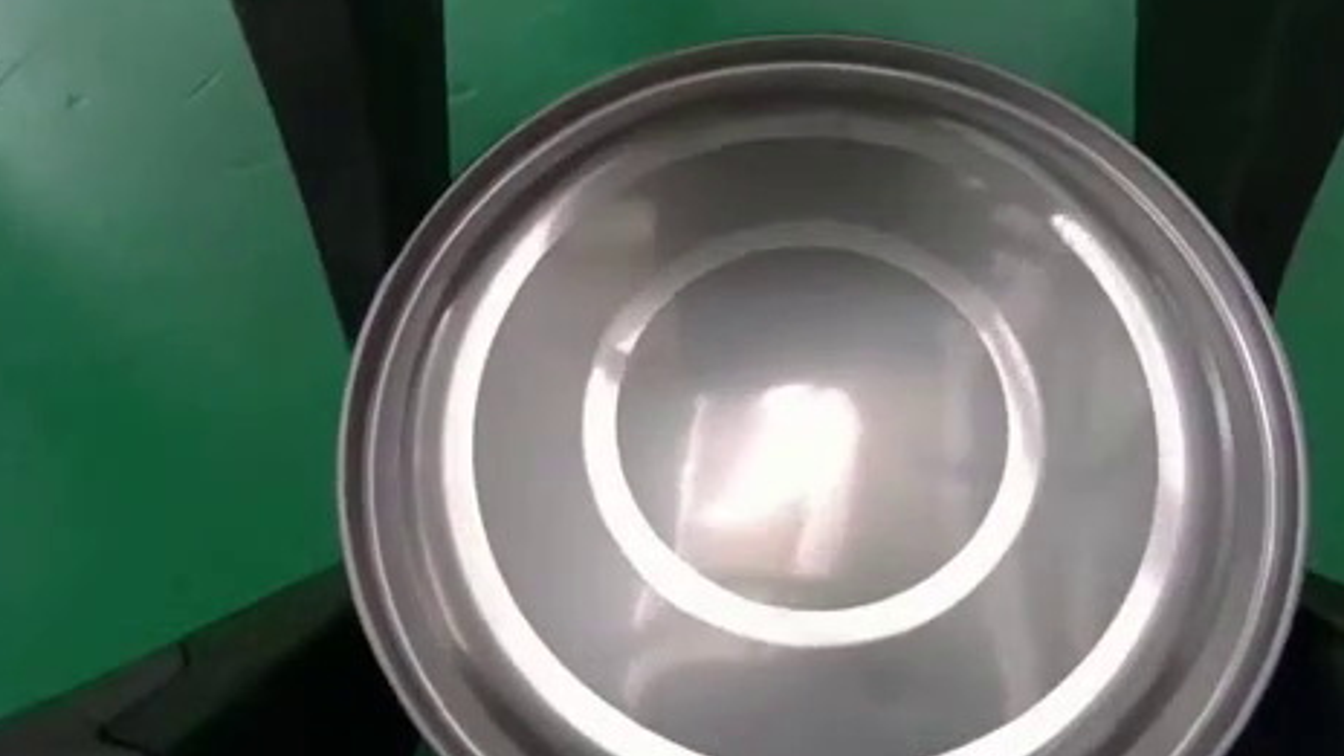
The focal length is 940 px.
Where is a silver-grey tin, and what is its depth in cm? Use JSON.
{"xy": [826, 482], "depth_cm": 8.3}
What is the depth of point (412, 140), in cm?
9.1
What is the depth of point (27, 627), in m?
0.117
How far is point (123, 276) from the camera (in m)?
0.140
